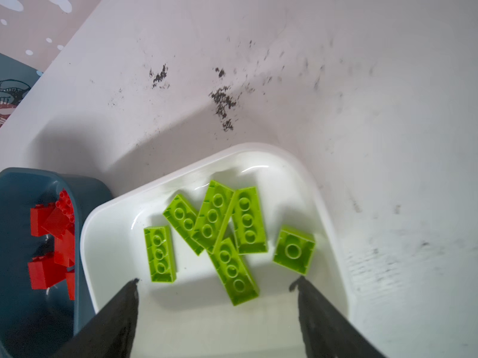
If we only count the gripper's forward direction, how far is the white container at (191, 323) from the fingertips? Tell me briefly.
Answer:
Something like 87 mm.
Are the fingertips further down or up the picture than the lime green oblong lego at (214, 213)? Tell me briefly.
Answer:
In the picture, the fingertips appear further down.
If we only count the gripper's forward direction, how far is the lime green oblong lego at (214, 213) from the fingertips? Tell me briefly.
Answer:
Something like 110 mm.
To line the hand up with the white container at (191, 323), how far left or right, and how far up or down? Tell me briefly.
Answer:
Jog 34 mm left and 184 mm down.
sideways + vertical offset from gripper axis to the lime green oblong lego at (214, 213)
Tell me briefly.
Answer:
Move the gripper 2 mm left and 40 mm down.
